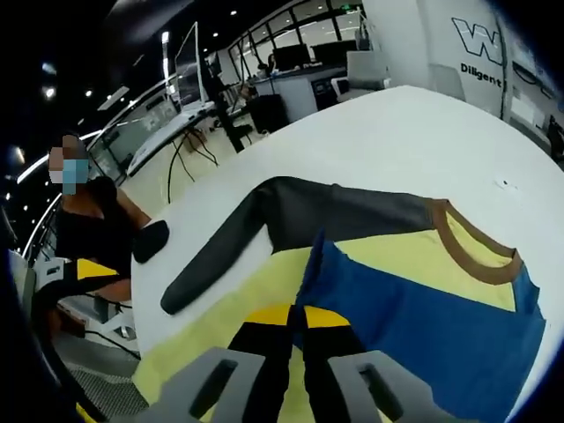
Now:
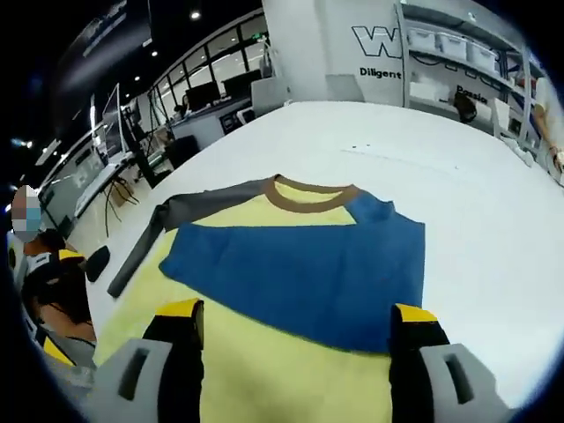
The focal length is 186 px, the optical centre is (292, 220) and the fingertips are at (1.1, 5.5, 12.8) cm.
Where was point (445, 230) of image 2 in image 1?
out of view
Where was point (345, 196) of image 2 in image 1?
[513, 266]
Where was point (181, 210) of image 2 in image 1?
[296, 207]
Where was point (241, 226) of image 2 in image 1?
[411, 283]
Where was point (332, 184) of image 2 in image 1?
[500, 241]
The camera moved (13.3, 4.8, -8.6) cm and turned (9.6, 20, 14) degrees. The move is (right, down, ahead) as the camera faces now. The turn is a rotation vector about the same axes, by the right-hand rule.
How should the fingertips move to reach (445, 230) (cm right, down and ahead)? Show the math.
Same point in image 1: out of view, so can't triangulate
Depth by eye ≈ 17.4 cm
Right of the camera ≈ 19.2 cm
Down from the camera ≈ 1.2 cm
Offset = (right, down, depth) - fingertips = (19.2, 1.2, 17.4) - (1.1, 5.5, 12.8) = (18.1, -4.3, 4.6) cm
Between the fingers? no
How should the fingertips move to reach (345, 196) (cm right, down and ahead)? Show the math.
Same point in image 1: (513, 266)
Lens distortion: too large to triangulate
Depth by eye ≈ 24.2 cm
Right of the camera ≈ 7.1 cm
Down from the camera ≈ -3.3 cm
Offset = (right, down, depth) - fingertips = (7.1, -3.3, 24.2) - (1.1, 5.5, 12.8) = (6.0, -8.8, 11.4) cm
Between the fingers? no
